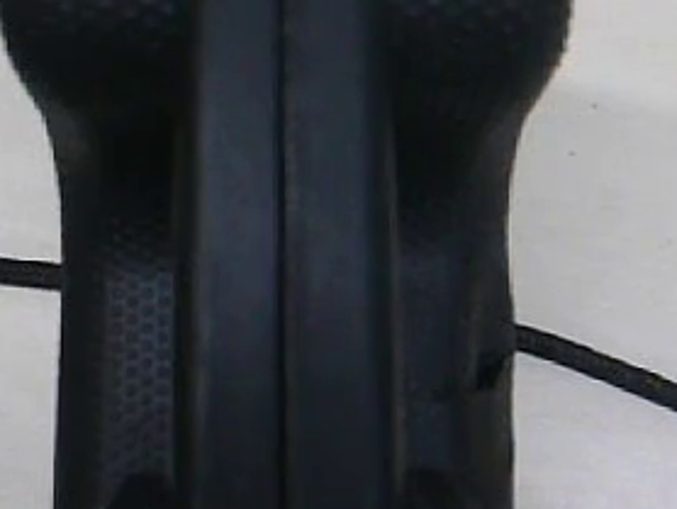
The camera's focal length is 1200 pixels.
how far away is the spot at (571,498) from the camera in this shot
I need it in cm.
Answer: Estimated at 30.8 cm.
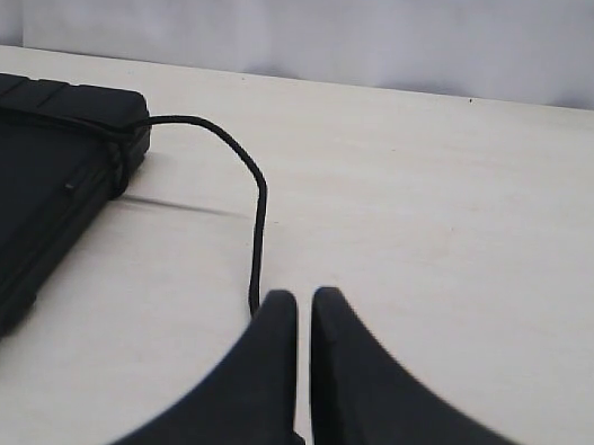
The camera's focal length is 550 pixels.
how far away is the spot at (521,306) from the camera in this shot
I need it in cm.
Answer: Estimated at 39.9 cm.
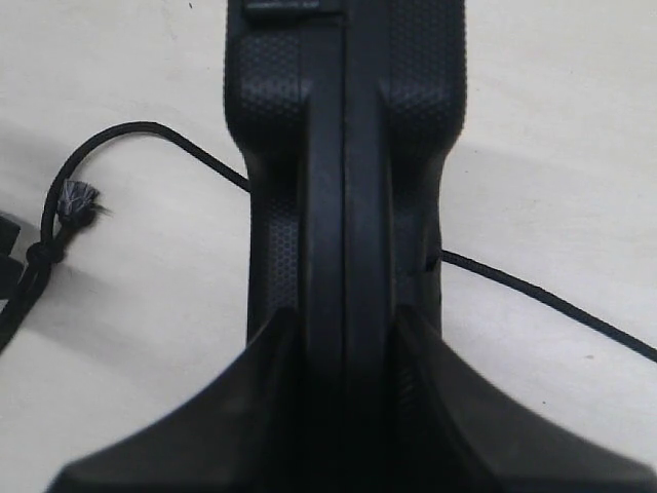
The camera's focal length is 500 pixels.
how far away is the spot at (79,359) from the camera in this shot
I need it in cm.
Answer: Estimated at 33.8 cm.
